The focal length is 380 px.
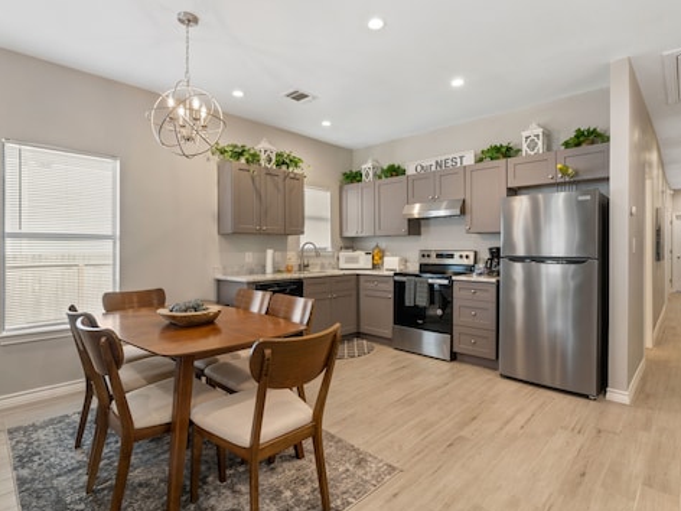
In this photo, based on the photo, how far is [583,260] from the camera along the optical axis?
309 cm

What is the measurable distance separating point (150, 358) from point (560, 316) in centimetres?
321

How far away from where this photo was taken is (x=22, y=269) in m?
3.18

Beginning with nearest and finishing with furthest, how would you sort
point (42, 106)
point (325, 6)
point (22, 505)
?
point (22, 505), point (325, 6), point (42, 106)

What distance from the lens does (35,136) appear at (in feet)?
10.4

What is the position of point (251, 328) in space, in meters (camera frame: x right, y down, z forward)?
(-0.50, 0.41, 2.19)

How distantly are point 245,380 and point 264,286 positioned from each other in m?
2.00

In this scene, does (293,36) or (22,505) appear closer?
(22,505)

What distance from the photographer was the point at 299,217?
192 inches

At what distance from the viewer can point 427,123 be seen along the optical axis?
4.85 metres

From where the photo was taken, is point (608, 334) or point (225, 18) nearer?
point (225, 18)

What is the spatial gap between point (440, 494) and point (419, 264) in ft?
11.3

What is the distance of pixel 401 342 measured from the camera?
14.9 ft

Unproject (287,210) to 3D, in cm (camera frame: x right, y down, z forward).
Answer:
(-65, -57, 475)

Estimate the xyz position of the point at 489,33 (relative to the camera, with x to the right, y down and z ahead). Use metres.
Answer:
(1.11, -1.65, 2.79)

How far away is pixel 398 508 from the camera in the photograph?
1861 millimetres

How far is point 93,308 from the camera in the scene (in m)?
3.54

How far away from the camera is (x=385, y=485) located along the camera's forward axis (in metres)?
2.03

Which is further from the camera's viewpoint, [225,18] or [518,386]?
[518,386]

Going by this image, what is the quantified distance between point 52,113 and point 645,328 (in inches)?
255

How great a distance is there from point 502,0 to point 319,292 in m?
3.31

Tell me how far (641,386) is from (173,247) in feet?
15.3

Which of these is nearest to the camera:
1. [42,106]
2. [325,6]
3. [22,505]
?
[22,505]
